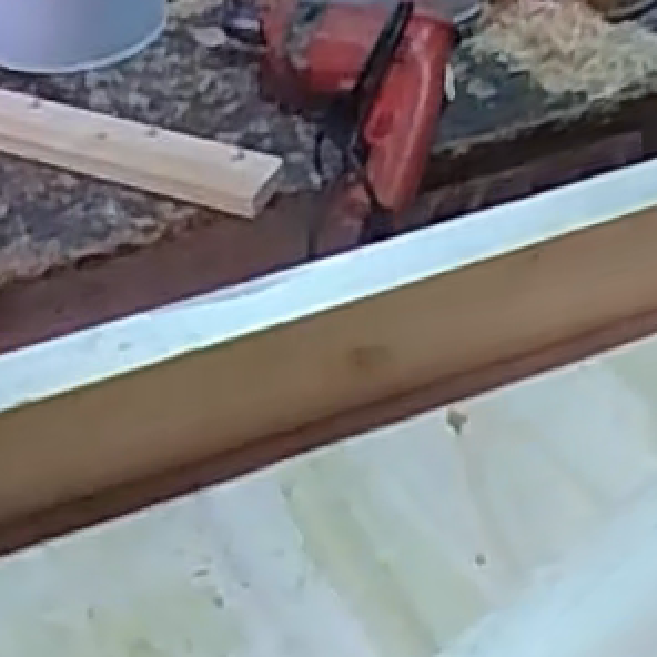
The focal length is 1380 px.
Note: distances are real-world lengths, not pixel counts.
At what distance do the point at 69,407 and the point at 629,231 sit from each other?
14.5cm

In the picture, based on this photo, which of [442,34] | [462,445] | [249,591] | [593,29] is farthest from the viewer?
[593,29]

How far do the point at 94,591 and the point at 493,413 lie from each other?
10.5 cm

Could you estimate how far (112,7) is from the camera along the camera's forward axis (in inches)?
53.28

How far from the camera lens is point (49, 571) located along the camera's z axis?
30.3cm

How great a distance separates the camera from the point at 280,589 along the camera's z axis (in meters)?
0.296

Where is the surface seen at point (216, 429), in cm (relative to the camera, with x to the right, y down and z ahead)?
(-2.6, 2.3, 32.1)

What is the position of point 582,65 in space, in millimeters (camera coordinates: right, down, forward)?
(210, -217, 1146)

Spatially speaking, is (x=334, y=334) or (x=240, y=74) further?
(x=240, y=74)

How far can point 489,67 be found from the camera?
1.131 metres

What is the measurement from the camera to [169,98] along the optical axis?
114.1 centimetres

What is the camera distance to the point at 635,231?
1.144 ft

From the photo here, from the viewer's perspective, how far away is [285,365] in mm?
320

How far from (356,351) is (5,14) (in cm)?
121.2

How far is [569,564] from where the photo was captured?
11.05 inches

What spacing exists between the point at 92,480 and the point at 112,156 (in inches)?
31.29

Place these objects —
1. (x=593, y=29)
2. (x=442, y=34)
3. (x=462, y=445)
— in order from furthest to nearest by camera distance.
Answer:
(x=593, y=29), (x=442, y=34), (x=462, y=445)

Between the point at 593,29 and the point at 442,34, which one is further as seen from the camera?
the point at 593,29

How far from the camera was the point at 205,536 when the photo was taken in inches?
12.18

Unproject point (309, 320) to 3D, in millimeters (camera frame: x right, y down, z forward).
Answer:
(-4, -2, 318)

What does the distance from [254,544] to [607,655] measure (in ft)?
0.275

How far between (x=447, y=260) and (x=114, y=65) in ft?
3.044
